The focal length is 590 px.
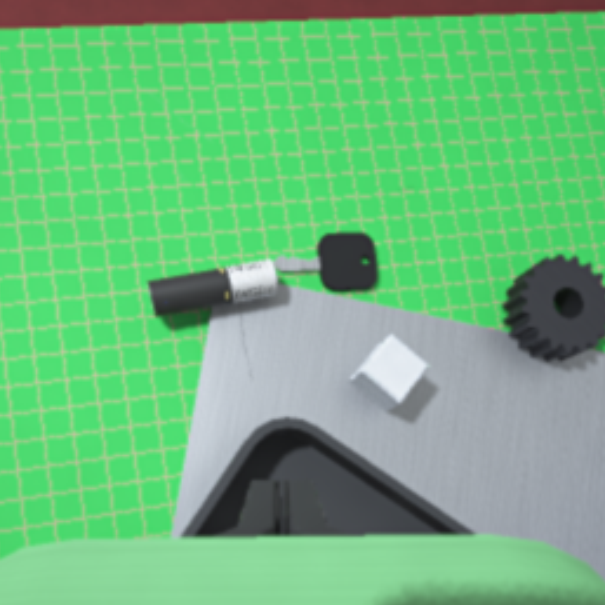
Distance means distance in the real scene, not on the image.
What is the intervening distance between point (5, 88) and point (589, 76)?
10.58 inches

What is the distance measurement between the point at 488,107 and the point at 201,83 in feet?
0.437

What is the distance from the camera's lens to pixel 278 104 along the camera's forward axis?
288mm

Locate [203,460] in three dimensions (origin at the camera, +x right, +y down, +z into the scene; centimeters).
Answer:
(-4.0, 6.4, 22.4)

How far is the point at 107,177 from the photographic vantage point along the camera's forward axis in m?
0.261

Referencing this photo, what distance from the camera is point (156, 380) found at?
234 millimetres

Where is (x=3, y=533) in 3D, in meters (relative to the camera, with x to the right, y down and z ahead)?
(-0.113, 0.087, 0.203)

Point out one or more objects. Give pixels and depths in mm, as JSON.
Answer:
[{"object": "key", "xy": [340, 262], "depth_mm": 264}, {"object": "gear", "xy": [570, 300], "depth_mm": 269}, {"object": "battery", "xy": [213, 288], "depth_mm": 235}, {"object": "cube", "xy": [389, 373], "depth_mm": 230}]

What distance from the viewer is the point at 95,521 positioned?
210mm

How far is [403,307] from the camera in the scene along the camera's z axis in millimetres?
266

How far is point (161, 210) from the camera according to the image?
10.25 inches

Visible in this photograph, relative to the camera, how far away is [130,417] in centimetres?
22.7

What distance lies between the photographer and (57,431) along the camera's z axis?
0.220 metres
